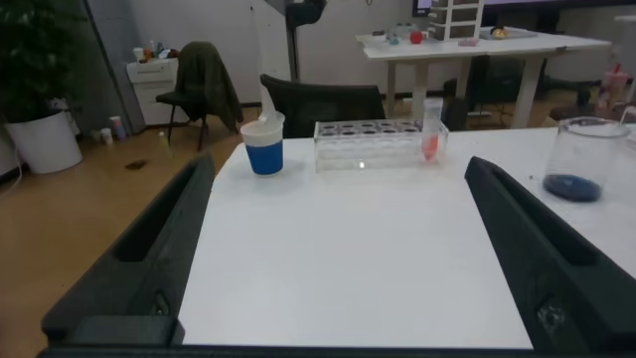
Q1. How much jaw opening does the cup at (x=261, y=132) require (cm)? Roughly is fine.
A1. 7 cm

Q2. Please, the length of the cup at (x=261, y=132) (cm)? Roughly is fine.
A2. 11 cm

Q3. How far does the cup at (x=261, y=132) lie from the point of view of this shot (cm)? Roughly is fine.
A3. 61 cm

